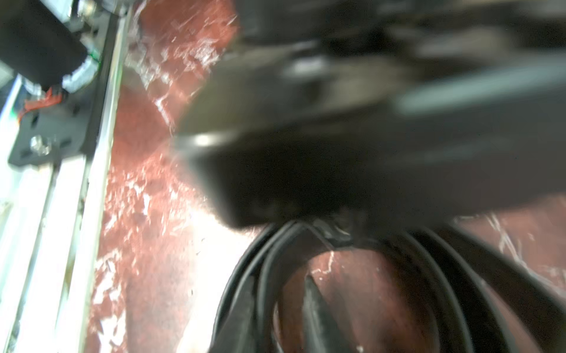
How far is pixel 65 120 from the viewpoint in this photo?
7.24 inches

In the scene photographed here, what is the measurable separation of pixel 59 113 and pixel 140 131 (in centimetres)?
8.3

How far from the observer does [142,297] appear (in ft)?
0.42

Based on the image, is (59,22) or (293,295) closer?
(293,295)

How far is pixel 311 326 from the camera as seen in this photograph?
0.08 meters

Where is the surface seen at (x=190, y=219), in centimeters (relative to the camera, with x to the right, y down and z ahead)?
(-6.3, 3.1, 14.3)

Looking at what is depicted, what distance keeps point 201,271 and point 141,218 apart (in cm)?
6.2

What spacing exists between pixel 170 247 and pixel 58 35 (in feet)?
0.67

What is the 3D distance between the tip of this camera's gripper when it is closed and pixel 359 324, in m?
0.05

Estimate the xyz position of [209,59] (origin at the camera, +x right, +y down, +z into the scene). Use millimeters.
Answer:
(-71, -111, 206)

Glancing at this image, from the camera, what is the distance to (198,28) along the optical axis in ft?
0.75

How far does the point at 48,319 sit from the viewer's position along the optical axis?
0.13 m

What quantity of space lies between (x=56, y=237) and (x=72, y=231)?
13 mm

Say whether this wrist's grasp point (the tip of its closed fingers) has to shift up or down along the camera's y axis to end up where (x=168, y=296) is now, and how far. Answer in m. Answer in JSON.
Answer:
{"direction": "down", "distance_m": 0.022}

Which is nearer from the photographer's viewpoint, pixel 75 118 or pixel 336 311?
pixel 336 311

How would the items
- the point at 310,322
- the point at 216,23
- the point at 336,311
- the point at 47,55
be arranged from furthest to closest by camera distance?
the point at 216,23
the point at 47,55
the point at 336,311
the point at 310,322

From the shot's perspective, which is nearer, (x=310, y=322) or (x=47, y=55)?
(x=310, y=322)

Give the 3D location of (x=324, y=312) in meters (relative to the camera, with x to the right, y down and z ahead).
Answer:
(0.017, 0.046, 0.071)

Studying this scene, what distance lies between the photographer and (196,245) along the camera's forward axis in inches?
5.33

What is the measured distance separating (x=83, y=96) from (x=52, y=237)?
12.5cm

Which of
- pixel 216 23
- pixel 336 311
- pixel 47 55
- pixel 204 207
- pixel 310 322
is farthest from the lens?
pixel 216 23

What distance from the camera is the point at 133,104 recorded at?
7.68 inches

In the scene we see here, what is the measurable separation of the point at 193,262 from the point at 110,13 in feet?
1.03

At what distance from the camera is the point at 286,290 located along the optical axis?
0.389 ft

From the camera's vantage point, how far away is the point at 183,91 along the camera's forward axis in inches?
7.60

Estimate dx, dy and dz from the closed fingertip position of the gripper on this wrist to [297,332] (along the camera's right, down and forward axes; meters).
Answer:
(0.010, 0.032, 0.015)

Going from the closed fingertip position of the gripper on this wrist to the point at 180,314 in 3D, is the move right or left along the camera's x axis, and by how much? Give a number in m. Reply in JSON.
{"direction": "left", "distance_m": 0.060}
